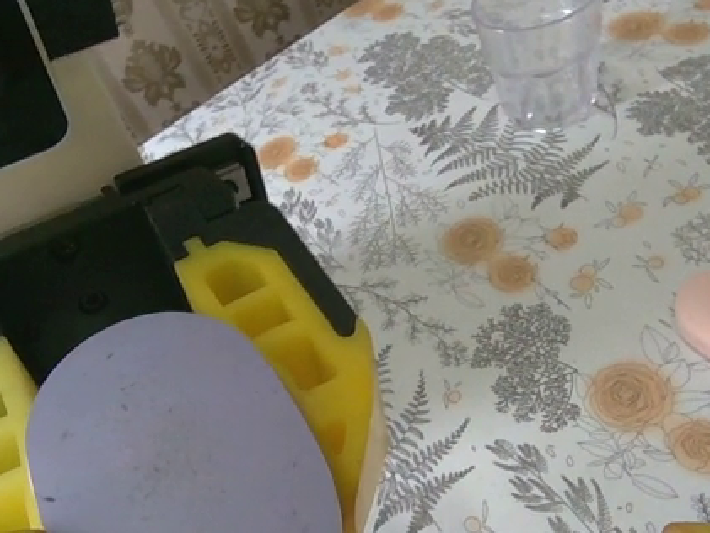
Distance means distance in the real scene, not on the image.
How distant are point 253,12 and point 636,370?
58.0 cm

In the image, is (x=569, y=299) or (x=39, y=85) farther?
(x=569, y=299)

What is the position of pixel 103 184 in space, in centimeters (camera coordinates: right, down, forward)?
(-6.1, -2.0, 16.0)

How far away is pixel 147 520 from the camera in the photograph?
0.092 m

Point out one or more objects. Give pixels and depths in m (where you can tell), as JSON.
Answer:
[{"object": "matte lilac pebble-shaped plastic case", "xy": [186, 498], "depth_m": 0.094}, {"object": "clear plastic tumbler", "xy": [538, 41]}]

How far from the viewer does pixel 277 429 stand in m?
0.100

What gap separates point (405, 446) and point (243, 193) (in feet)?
0.752

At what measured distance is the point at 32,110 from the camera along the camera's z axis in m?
0.118

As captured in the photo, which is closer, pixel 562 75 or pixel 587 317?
pixel 587 317

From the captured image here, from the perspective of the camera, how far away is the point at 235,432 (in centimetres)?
10.0

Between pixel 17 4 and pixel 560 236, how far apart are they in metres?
0.362

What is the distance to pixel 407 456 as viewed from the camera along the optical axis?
1.160 ft

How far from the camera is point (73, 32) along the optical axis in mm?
125

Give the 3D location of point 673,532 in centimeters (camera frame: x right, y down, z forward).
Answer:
(4.4, 3.7, 8.8)

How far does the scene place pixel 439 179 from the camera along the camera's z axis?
0.488 metres

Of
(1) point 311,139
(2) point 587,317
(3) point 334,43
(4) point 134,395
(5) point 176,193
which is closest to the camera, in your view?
(4) point 134,395

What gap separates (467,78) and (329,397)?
0.483 m

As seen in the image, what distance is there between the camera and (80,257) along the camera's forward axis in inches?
5.77
